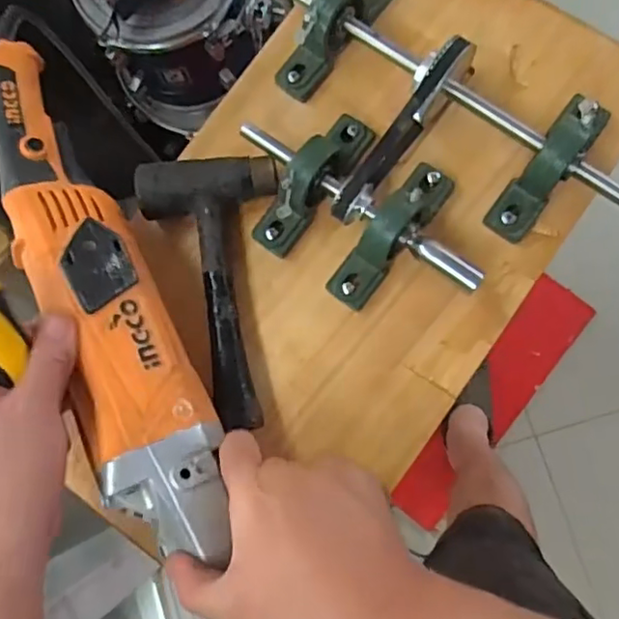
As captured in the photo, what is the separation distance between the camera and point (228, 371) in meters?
0.445

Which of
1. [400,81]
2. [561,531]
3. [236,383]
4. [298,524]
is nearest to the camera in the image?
[298,524]

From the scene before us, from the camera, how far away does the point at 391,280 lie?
0.467m

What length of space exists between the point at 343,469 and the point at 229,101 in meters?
0.312

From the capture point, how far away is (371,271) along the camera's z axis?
0.455 m

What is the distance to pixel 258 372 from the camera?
461 mm

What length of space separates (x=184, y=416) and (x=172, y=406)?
1.0 cm

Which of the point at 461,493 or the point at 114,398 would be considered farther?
the point at 461,493

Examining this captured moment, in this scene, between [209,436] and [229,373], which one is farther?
[229,373]

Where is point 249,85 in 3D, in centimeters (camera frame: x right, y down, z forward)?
(-5.0, -18.5, 50.3)

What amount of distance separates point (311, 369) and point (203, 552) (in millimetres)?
155

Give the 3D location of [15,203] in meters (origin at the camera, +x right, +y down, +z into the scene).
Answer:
(-0.203, -0.074, 0.421)

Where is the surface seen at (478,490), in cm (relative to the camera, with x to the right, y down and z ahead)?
(26.6, 28.5, 97.6)

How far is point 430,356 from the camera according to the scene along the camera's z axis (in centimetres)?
45.8

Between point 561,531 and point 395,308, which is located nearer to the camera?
point 395,308

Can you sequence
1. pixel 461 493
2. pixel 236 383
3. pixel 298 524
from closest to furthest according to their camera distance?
pixel 298 524
pixel 236 383
pixel 461 493

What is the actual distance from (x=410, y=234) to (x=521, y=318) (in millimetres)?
942

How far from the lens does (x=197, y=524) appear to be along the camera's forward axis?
36.5cm

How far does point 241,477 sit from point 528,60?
387 millimetres

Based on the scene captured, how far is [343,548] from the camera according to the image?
315 mm

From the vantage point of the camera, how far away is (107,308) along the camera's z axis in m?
0.397

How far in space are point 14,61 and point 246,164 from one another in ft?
0.645

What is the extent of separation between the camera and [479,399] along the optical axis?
1296 millimetres
